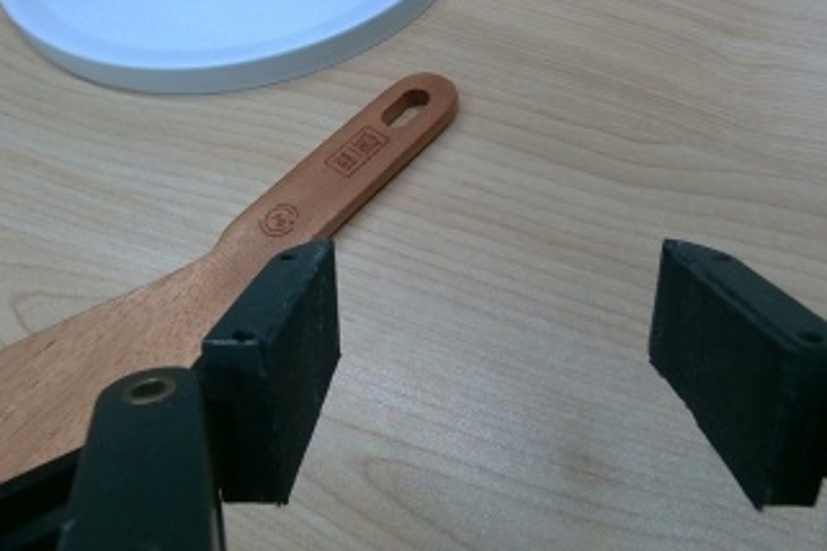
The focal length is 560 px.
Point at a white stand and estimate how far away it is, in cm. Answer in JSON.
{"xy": [173, 14], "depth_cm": 21.5}
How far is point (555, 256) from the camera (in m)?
0.17
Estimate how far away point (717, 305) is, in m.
0.08
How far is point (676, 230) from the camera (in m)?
0.17
